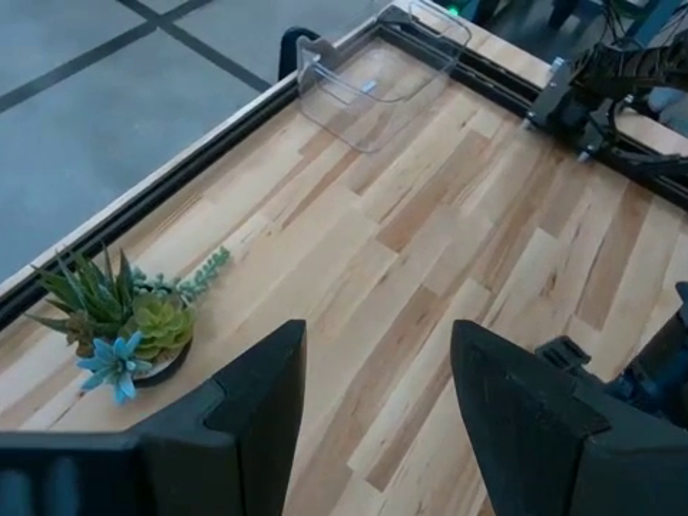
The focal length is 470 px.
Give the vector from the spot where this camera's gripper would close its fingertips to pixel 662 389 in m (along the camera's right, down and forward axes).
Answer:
(0.221, 0.075, 0.223)

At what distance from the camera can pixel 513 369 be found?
3.14 inches

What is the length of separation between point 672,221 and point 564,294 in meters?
0.27

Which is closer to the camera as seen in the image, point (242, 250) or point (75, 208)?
point (242, 250)

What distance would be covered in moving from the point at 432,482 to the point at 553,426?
0.45 m

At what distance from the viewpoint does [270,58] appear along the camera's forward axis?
2065mm

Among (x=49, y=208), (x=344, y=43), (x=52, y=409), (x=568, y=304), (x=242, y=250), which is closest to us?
(x=52, y=409)

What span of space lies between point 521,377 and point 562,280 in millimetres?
607

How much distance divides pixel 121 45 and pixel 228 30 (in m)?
0.47

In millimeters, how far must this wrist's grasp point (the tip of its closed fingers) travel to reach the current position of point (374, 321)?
440

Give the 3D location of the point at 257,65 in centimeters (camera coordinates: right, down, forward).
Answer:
(-37.9, -84.3, 202.8)

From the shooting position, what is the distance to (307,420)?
1.555 ft

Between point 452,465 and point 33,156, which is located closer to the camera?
point 452,465

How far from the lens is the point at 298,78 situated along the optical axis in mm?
690

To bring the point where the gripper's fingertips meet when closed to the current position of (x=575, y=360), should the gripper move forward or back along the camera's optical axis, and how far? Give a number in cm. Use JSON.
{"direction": "forward", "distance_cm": 31.9}

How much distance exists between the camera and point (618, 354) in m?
0.58

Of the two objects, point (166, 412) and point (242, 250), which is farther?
point (242, 250)

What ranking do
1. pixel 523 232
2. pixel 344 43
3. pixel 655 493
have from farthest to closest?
pixel 344 43 > pixel 523 232 > pixel 655 493

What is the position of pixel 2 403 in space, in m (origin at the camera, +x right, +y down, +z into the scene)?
(-0.325, 0.138, 0.435)

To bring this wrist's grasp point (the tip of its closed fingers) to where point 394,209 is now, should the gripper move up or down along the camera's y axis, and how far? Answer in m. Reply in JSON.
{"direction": "up", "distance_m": 0.086}

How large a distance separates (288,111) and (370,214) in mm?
216

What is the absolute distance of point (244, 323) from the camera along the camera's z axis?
518 millimetres

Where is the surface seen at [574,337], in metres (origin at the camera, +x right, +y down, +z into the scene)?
(0.288, 0.100, 0.578)

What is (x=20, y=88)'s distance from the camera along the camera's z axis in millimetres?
1744

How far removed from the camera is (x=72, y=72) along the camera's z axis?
1825 millimetres

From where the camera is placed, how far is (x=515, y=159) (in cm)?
73.2

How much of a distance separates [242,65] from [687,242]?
1818 mm
